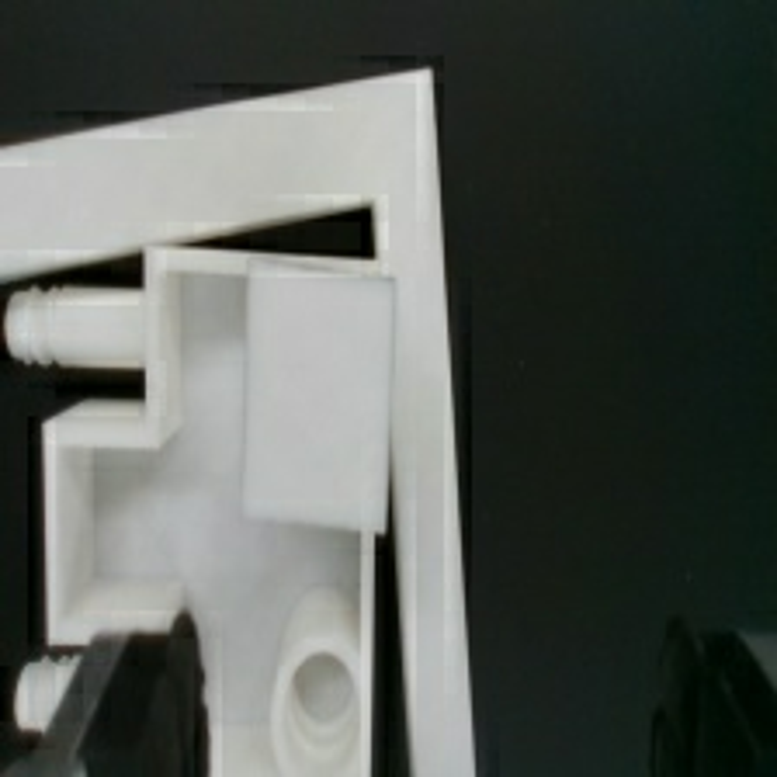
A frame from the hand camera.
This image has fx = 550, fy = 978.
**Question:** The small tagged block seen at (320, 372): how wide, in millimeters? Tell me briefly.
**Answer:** Close to 29 mm.

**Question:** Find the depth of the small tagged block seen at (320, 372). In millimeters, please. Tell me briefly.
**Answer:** Maybe 110 mm.

